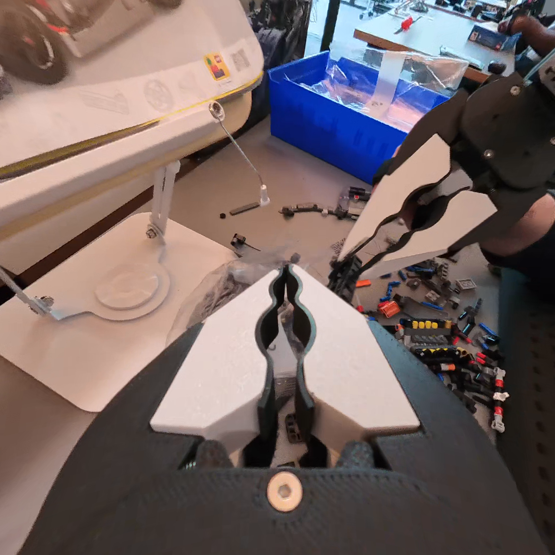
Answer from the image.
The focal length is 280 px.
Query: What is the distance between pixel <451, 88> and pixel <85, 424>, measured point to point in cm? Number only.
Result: 72.7
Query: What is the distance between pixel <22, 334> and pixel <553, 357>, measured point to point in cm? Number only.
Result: 56.0
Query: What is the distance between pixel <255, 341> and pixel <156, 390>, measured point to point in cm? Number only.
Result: 3.0
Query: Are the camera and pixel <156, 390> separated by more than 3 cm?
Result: yes
